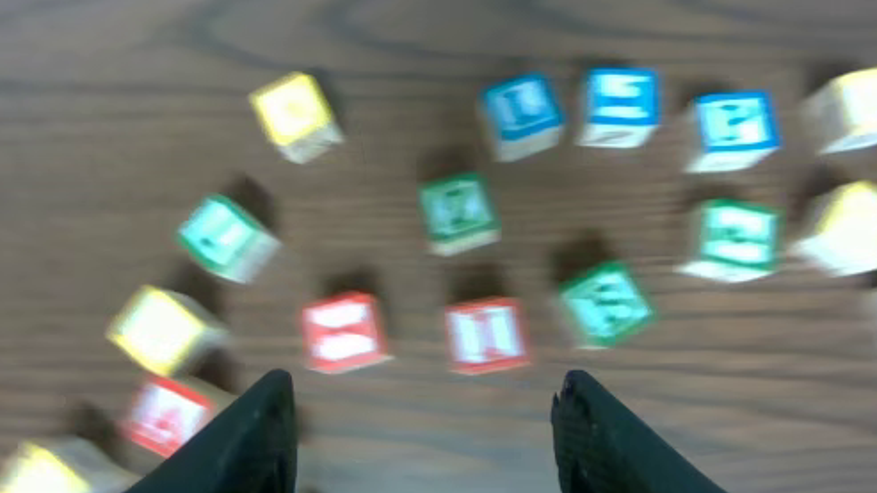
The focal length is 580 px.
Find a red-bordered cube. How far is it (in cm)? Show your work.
Location: (342, 330)
Edge pixels: (331, 297), (351, 369)
Apparent size = sqrt((351 - 331)**2 + (369 - 297)**2) = 75 px
Real size ~ 3.3 cm
Distance from the camera = focal length * real size / apparent size = 580 * 3.3 / 75 = 25.5 cm
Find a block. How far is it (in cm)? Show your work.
Location: (292, 107)
Edge pixels: (277, 80), (315, 155)
Apparent size = sqrt((315 - 277)**2 + (155 - 80)**2) = 84 px
Real size ~ 4.3 cm
Distance from the camera = focal length * real size / apparent size = 580 * 4.3 / 84 = 29.7 cm
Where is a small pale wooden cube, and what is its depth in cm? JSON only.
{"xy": [164, 330], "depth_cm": 26.8}
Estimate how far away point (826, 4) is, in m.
0.319
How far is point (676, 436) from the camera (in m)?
0.267
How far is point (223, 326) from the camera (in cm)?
29.6
